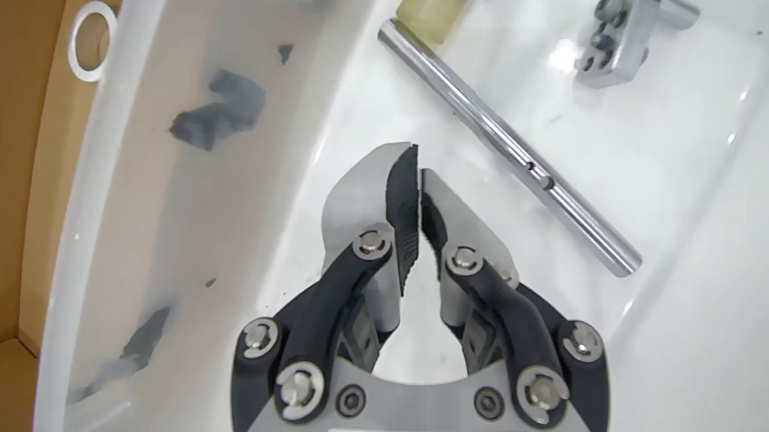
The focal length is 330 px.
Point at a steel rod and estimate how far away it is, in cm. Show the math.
Position in the image: (505, 147)
Edge pixels: (384, 22), (634, 272)
Size in the image = √((634 − 384)² + (272 − 22)²) = 354 px
Actual size ≈ 15.6 cm
Depth = focal length × actual size ÷ size in the image = 330 × 15.6 ÷ 354 = 14.5 cm
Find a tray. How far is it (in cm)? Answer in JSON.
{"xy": [100, 190], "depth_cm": 8.6}
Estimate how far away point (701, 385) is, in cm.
14.0
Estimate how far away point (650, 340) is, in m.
0.143
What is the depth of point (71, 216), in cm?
8.3
